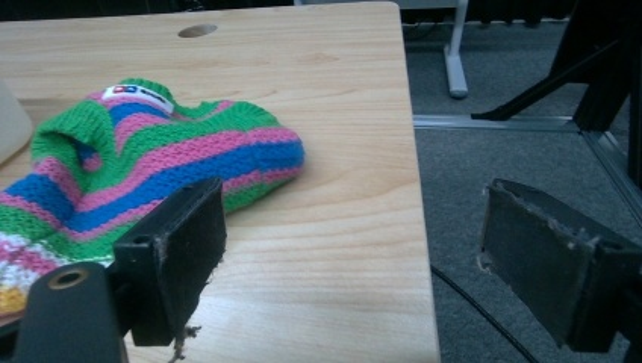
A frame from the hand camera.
> From where this photo was taken, how far away is pixel (218, 86)? (in metres) Roughly is fine.
approx. 0.29m
> How far does the camera sit from pixel (76, 55)? (in metres) Roughly is fine.
approx. 0.39m
> Find the depth of pixel (102, 83). (in metres) Roughly is fine.
approx. 0.32m
> What's the distance to pixel (235, 207) from the camera position? (in metres) Roughly is fine.
approx. 0.17m
> Pixel (538, 174) vs pixel (571, 304): is the first one nearer the camera? Reply YES or NO.
NO
> Estimate, in the real 3D scene, the distance from pixel (538, 174) to pixel (76, 55). (in metres) Roughly is fine.
approx. 1.27m
> depth of pixel (467, 251)
(in metres) Roughly is fine.
approx. 0.92m
> Estimate the real-world distance between pixel (218, 86) and pixel (235, 207). (in metres) Roughly is fine.
approx. 0.16m
